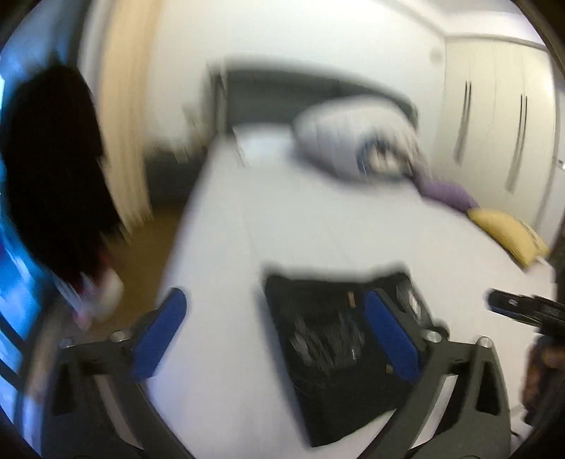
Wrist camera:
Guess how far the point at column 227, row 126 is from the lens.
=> 147.4 cm
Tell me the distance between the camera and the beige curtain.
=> 105.5 cm
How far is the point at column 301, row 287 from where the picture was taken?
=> 33.3 cm
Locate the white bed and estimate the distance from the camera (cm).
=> column 318, row 230, 59.5 cm
